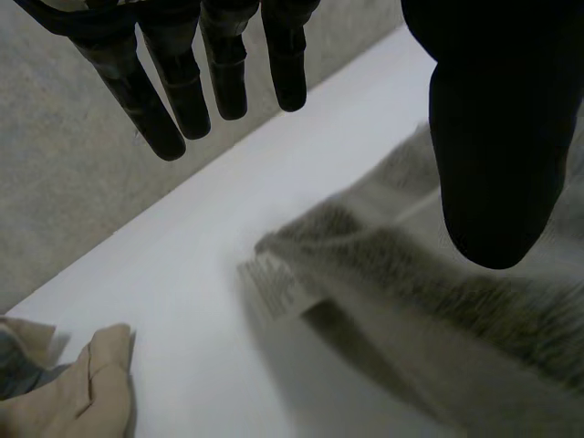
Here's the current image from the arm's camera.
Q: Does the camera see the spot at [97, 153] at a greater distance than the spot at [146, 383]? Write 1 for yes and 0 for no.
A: 1
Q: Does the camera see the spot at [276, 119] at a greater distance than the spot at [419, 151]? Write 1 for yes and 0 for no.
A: 1
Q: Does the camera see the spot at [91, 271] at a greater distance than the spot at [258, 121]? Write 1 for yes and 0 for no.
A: 0
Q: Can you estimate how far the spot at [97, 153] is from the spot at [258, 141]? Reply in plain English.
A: Somewhere around 23.2 centimeters.
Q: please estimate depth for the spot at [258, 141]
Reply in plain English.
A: Approximately 51.9 centimeters.
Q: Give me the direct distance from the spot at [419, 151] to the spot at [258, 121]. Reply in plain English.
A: Around 38.0 centimeters, point to point.
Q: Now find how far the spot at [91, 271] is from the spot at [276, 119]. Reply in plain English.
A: approx 34.4 centimeters
